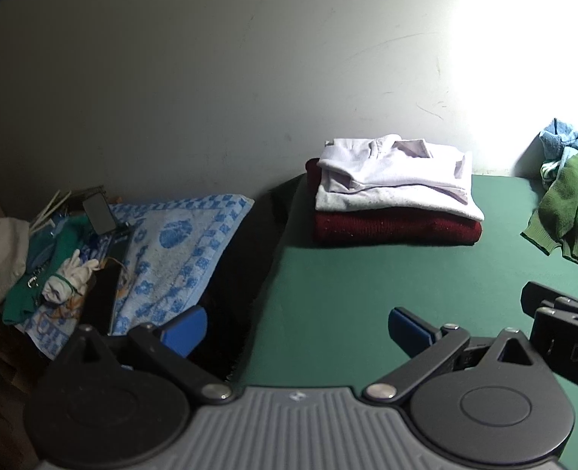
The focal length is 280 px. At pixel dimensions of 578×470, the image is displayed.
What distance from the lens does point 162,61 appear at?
0.473 metres

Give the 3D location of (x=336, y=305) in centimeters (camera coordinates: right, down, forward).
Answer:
(5.8, 8.6, 33.8)

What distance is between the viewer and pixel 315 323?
1.055 ft

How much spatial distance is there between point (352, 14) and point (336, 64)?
0.349 feet

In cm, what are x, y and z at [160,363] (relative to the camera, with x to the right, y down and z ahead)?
(-3.7, 3.6, 6.9)

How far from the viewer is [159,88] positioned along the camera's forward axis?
0.515 m

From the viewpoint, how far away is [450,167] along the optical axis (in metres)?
0.398

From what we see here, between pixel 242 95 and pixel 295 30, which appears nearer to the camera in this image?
pixel 295 30

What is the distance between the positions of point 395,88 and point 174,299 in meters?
0.531

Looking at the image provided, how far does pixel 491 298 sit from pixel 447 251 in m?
0.104

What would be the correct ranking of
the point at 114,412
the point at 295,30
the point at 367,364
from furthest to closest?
1. the point at 295,30
2. the point at 367,364
3. the point at 114,412

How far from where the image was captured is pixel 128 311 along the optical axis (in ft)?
1.250

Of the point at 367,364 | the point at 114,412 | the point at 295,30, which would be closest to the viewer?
the point at 114,412

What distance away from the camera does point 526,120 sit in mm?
413

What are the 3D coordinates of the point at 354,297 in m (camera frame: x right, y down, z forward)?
(0.082, 0.078, 0.342)

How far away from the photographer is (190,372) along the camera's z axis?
0.067 m

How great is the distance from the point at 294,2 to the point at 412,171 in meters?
0.369

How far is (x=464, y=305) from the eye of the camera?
29.7cm

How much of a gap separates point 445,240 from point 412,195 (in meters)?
0.094

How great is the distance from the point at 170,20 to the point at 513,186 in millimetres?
810

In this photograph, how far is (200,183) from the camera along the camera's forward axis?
2.181 feet

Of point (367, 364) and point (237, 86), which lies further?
point (237, 86)

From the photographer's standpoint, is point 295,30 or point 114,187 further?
point 114,187
